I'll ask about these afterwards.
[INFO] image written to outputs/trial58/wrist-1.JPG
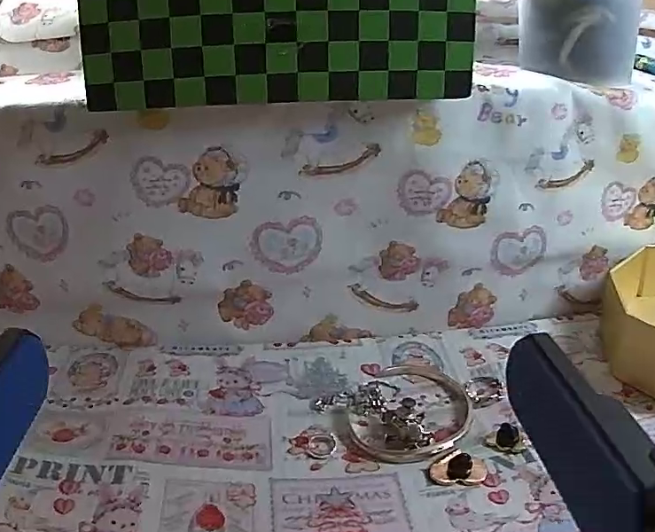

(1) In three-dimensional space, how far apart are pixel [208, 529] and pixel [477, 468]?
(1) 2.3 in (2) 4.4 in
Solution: (2)
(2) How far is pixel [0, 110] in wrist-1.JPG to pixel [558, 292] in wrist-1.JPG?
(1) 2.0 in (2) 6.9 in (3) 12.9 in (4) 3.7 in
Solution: (3)
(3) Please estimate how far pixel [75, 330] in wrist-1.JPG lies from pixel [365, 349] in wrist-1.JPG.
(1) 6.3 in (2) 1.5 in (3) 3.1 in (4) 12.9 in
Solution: (1)
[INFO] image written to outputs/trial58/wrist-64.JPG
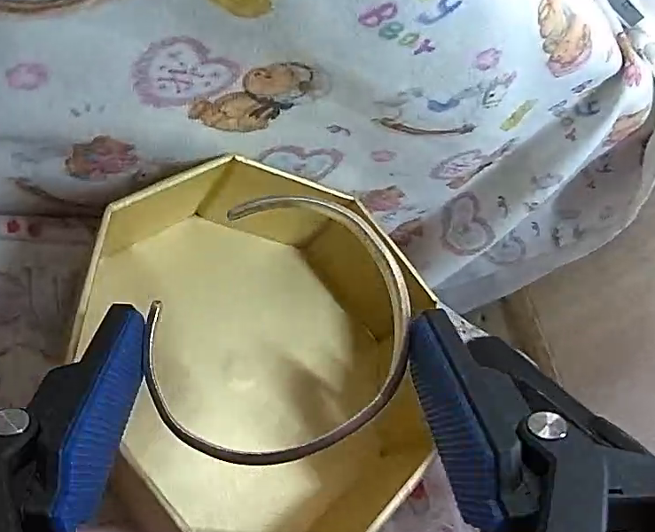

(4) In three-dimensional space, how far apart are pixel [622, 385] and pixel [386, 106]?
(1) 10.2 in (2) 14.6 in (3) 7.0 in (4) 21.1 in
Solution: (1)
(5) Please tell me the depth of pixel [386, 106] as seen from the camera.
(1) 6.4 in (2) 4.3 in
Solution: (1)
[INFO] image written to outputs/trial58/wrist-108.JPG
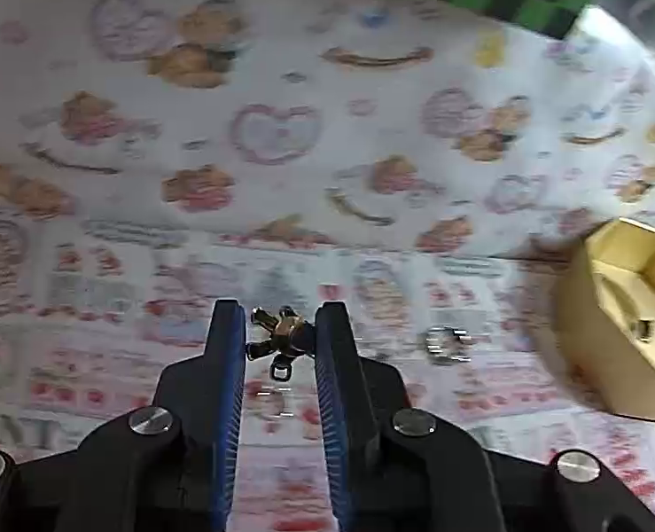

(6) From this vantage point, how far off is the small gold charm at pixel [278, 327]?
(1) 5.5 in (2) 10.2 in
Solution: (1)
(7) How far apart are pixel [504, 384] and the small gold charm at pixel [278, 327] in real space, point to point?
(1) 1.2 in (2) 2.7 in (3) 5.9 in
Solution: (3)
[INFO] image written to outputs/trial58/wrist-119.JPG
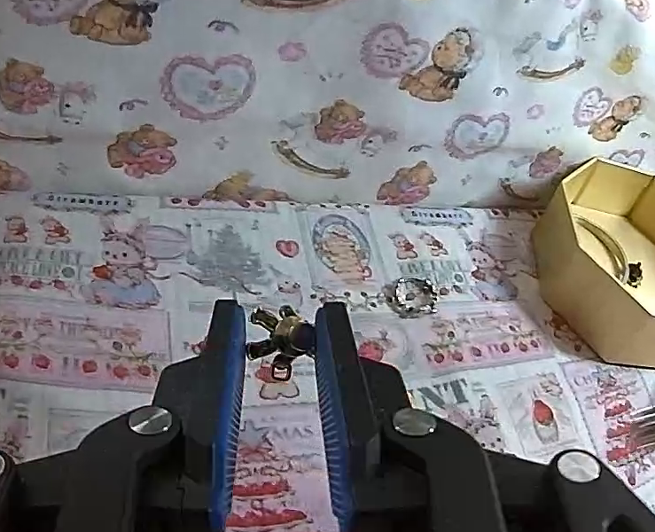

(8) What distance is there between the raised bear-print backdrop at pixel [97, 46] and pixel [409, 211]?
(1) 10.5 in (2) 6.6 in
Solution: (2)
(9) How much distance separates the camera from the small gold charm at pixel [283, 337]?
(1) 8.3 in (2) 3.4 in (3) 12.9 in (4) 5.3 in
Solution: (4)
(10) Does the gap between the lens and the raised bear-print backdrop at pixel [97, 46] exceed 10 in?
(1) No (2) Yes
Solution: (1)
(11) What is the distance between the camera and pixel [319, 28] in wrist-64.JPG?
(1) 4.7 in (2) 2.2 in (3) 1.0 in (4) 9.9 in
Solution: (1)
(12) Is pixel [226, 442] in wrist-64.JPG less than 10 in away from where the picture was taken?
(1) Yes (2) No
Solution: (1)
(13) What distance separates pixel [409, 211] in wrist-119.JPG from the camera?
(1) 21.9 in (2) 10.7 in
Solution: (2)
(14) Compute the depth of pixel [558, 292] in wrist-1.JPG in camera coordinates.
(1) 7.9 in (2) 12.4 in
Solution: (2)
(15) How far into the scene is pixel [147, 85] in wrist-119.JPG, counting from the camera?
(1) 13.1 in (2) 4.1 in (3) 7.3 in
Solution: (3)
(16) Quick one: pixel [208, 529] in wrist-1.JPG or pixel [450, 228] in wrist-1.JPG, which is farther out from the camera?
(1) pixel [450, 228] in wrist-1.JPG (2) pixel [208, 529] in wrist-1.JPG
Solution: (1)
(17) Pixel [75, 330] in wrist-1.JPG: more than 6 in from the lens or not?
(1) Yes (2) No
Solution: (1)
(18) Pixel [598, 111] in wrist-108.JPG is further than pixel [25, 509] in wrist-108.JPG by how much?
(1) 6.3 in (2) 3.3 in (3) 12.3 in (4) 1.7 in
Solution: (1)
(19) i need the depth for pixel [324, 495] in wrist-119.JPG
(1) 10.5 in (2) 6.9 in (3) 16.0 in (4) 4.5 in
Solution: (2)
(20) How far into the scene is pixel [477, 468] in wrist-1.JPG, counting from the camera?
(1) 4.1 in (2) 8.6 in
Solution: (2)
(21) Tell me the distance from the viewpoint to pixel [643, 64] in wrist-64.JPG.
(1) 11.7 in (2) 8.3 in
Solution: (2)
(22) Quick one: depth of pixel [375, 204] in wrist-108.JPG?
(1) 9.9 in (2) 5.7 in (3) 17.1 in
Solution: (1)
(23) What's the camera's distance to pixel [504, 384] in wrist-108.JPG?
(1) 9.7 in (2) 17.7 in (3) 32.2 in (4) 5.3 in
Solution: (1)
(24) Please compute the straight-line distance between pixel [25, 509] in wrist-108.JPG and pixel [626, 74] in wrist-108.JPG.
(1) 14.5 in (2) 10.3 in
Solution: (2)
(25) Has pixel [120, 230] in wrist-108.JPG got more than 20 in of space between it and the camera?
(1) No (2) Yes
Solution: (1)
